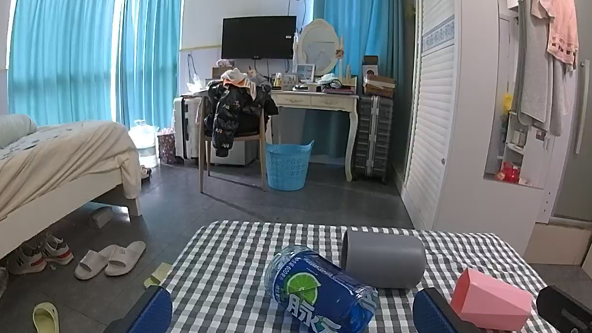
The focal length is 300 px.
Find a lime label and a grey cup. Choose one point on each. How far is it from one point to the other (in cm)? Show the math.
Lime label: pixel (322, 299), depth ≈ 26.3 cm
Grey cup: pixel (384, 259), depth ≈ 33.2 cm
Offset across the image ≈ 8.4 cm
Depth offset = 33.2 - 26.3 = 6.9 cm
Distance = √(offset across the image² + depth offset²) = √(8.4² + 6.9²) = 10.9 cm
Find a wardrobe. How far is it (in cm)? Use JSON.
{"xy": [446, 93], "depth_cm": 117.5}
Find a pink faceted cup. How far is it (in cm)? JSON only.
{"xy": [492, 305], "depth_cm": 25.8}
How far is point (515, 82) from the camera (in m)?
0.94
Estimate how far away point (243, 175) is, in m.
2.45
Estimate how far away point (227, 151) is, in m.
1.80
